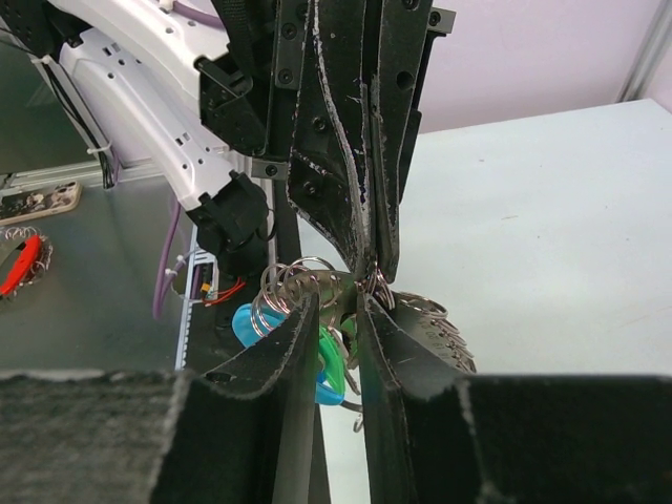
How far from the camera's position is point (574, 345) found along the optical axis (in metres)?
0.466

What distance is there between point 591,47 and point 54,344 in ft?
3.210

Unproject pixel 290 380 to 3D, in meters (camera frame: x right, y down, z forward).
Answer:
(-0.009, 0.023, 0.076)

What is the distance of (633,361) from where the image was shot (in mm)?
448

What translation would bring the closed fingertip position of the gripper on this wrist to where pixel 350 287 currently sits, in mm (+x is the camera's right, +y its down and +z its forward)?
(5, -4, 16)

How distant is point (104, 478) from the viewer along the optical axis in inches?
1.18

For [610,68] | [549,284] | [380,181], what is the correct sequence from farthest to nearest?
[610,68], [549,284], [380,181]

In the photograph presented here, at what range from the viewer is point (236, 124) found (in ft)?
0.990

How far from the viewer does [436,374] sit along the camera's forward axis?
0.077 metres

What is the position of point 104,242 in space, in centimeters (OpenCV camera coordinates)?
(-37.5, -2.0, 64.7)

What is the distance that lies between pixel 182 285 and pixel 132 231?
15.9 centimetres

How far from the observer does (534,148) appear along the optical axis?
70.3cm

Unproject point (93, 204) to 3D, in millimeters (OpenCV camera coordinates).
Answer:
(-433, -88, 714)

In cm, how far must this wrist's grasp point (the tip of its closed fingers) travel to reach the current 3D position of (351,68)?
9.3

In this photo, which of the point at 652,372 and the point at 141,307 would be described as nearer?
the point at 652,372

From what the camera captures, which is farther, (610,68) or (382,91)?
(610,68)

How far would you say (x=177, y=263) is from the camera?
0.598 m

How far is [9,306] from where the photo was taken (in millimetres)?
576

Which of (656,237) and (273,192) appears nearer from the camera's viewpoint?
(656,237)

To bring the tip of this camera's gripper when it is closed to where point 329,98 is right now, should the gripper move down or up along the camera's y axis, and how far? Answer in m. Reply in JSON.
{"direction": "up", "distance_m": 0.081}

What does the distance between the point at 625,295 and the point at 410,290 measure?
0.264 metres

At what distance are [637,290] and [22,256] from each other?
855 millimetres

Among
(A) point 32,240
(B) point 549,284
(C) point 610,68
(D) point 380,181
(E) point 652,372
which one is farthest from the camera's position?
(C) point 610,68

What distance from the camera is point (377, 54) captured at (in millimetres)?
168

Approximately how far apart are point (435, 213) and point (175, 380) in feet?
2.014

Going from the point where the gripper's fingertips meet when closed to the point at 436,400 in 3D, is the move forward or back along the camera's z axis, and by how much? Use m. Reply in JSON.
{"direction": "back", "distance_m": 0.108}

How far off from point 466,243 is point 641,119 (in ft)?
1.494
